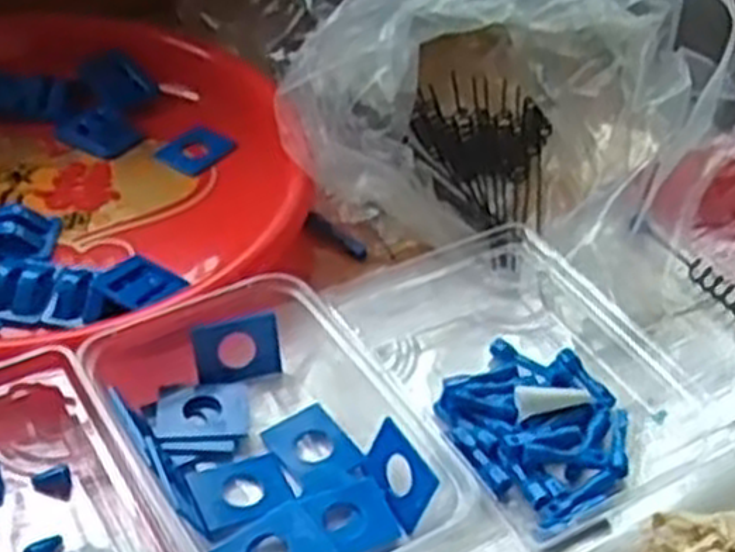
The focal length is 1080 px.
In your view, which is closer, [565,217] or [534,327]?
[534,327]

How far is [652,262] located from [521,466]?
7.15 inches

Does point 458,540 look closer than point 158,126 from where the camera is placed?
Yes

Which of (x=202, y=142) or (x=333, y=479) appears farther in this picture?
(x=202, y=142)

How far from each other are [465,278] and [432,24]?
13.5cm

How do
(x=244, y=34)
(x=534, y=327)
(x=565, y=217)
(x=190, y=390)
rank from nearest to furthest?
(x=190, y=390), (x=534, y=327), (x=565, y=217), (x=244, y=34)

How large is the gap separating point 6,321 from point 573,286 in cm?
28.1

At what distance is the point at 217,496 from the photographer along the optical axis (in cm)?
46.3

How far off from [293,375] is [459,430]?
0.292 ft

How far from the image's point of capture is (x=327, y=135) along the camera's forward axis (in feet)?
2.01

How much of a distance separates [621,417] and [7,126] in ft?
1.35

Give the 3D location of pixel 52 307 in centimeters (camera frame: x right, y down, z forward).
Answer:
(-15.6, 1.6, 53.9)

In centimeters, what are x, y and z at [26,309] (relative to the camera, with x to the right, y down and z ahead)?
(-17.0, 1.7, 54.0)

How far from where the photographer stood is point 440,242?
0.60 m

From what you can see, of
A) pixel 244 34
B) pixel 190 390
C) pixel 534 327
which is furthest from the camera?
pixel 244 34

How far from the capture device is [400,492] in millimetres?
459

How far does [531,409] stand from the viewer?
1.647ft

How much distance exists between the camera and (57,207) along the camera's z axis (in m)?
0.61

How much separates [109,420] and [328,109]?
0.776 ft

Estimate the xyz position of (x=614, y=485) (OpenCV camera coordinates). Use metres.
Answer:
(0.109, 0.092, 0.472)

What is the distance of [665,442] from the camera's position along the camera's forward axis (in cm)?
49.8

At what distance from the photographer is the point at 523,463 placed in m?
0.48

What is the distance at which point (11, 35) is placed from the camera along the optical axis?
0.70 meters
